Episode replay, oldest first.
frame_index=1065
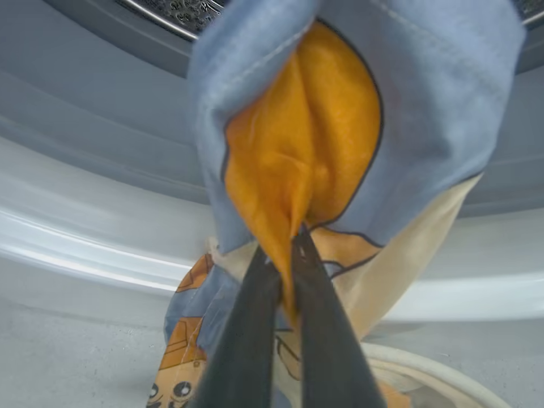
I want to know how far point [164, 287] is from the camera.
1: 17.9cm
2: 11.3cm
1
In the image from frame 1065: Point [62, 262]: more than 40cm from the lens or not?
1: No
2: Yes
1
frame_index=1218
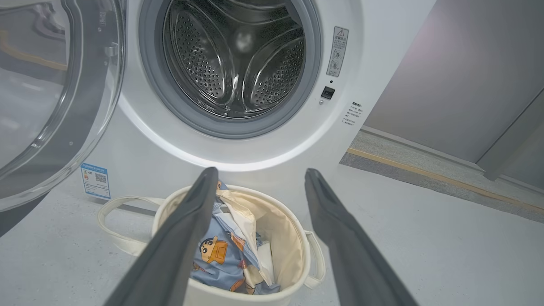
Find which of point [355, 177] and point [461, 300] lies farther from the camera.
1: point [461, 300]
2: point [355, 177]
2
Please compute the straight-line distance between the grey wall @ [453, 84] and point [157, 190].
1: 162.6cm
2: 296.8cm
1
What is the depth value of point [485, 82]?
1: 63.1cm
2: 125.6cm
2
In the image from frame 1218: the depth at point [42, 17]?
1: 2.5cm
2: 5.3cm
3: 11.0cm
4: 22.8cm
4
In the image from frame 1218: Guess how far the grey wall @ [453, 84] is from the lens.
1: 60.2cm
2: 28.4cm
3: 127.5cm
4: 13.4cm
3
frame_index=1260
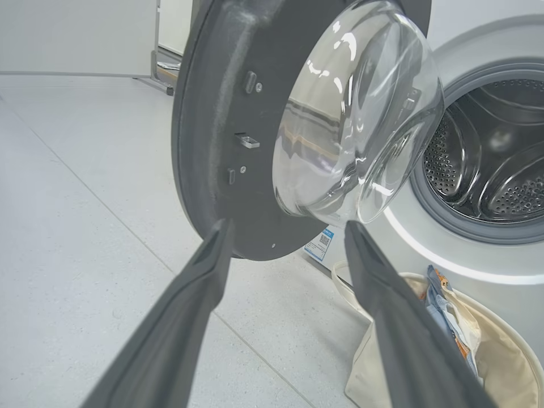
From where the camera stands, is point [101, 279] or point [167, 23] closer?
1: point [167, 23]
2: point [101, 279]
2
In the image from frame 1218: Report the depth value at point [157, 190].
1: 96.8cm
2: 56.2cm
2
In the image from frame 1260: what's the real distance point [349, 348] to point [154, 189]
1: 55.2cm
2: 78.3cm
2
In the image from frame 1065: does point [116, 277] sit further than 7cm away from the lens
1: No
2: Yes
2
